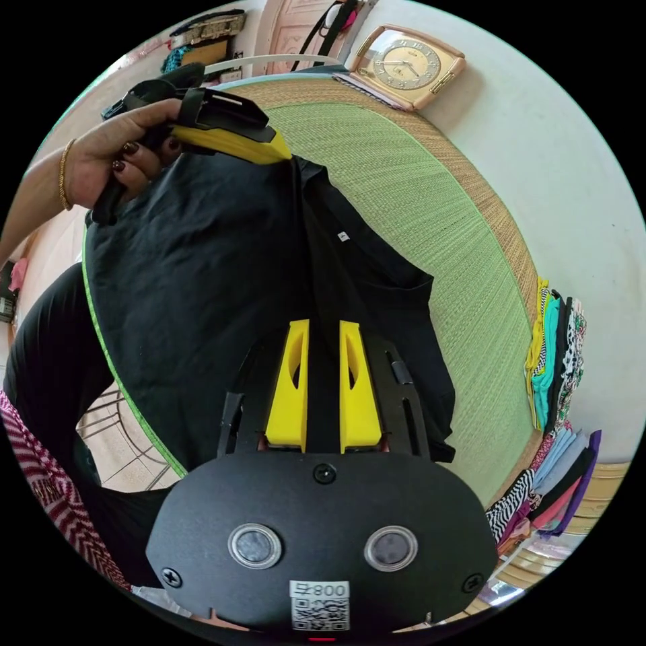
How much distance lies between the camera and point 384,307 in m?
0.24

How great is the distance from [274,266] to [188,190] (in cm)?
18.7

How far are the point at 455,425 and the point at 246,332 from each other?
363mm

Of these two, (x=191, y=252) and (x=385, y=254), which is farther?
(x=385, y=254)

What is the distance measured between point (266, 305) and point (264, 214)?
0.12 meters

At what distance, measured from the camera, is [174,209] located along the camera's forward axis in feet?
0.57

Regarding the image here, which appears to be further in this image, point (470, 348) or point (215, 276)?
point (470, 348)

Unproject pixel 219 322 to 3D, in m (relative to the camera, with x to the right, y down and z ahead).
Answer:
(-0.115, -0.006, 0.187)

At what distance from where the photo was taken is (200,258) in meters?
0.19

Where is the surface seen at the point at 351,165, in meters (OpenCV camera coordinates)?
(0.048, -0.294, 0.263)

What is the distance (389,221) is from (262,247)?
0.20 meters

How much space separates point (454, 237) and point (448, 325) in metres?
0.19

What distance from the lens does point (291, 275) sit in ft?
0.69

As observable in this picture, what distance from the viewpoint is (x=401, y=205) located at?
0.903 ft

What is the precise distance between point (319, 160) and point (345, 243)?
183 millimetres

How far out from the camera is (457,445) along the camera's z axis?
0.26 meters

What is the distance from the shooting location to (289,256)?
0.21 m

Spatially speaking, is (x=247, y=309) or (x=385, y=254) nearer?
(x=247, y=309)

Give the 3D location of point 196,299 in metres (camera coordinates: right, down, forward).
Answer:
(-0.144, -0.032, 0.181)

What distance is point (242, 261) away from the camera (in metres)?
0.20

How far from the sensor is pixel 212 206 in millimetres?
188
